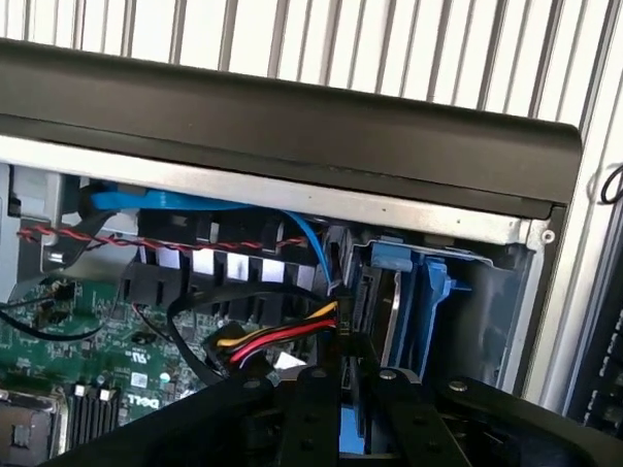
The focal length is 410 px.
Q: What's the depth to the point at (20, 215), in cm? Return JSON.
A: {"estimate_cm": 23.8}
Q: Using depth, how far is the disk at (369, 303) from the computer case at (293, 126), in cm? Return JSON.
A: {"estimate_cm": 8.2}
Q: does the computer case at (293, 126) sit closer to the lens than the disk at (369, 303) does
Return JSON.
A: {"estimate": true}
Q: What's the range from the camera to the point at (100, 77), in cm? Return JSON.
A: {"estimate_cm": 15.4}
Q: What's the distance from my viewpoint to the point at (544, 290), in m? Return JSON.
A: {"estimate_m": 0.154}
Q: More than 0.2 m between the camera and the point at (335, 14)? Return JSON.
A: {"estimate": true}
